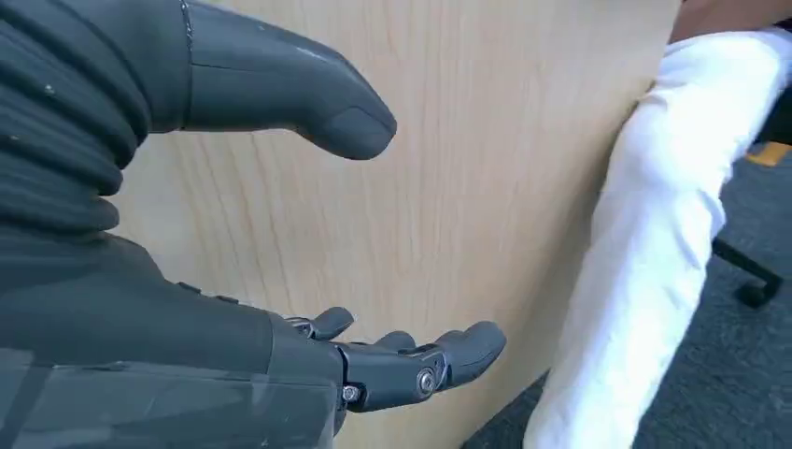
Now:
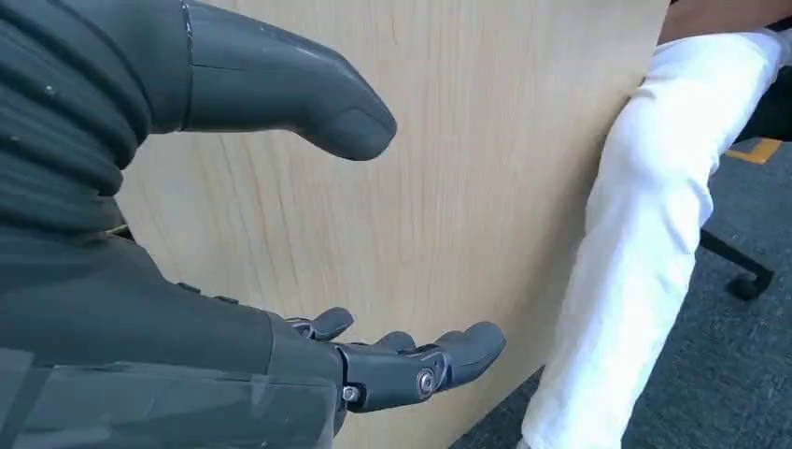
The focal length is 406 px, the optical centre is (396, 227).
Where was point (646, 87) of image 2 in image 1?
[656, 93]
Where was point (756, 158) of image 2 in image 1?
[766, 160]
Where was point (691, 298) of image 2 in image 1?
[698, 305]
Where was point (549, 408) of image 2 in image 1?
[553, 423]
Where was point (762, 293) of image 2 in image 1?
[771, 300]
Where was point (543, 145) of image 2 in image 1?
[547, 154]
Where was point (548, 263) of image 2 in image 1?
[552, 272]
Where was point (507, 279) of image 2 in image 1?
[510, 290]
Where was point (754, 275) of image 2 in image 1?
[763, 282]
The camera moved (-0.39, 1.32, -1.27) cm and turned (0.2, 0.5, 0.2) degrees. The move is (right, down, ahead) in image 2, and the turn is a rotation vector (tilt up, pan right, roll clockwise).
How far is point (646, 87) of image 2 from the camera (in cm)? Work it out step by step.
In image 1: (656, 93)
Lens distortion: small
Without the rotation = (656, 93) rotated by (-0.2, -0.5, -0.2) degrees = (650, 94)
Shift in y = 94 - 87 = 7 px, too small to triangulate
Estimated depth ≈ 48.1 cm
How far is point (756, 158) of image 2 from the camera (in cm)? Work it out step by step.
In image 1: (766, 160)
Lens distortion: small
Without the rotation = (766, 160) rotated by (-0.2, -0.5, -0.2) degrees = (759, 161)
Shift in x = 759 - 756 = 3 px, too small to triangulate
Estimated depth ≈ 182.4 cm
